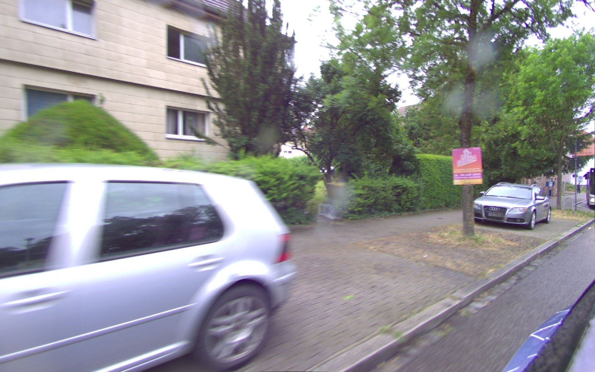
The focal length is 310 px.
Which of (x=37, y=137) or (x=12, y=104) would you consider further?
(x=12, y=104)

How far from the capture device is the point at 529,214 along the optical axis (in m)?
9.54

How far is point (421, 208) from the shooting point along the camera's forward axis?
1282 cm

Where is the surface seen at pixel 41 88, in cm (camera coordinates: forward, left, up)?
(862, 706, 252)

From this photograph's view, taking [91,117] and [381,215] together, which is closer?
[91,117]

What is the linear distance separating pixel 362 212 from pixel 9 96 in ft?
34.2

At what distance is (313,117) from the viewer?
1106cm

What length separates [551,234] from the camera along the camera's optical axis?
8566mm

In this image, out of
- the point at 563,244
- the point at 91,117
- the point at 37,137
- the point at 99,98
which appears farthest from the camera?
the point at 99,98

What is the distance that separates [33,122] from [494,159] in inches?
856

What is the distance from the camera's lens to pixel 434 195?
1337 centimetres

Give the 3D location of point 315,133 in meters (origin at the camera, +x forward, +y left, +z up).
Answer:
(10.17, -0.72, 1.57)

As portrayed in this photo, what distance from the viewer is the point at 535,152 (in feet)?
59.1

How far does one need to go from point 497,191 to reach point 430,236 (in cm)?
625

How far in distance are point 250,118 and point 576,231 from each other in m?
10.5

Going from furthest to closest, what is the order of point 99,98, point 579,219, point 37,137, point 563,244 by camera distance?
point 579,219
point 99,98
point 563,244
point 37,137

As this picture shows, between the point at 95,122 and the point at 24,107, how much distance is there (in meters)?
4.25

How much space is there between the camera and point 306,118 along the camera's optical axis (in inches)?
454

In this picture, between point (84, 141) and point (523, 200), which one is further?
point (523, 200)

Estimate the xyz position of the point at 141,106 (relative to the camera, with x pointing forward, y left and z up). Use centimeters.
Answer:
(1014, 502, 242)

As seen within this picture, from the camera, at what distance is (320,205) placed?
34.5 ft

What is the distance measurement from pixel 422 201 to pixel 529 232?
402 cm

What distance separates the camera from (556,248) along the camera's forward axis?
728 centimetres
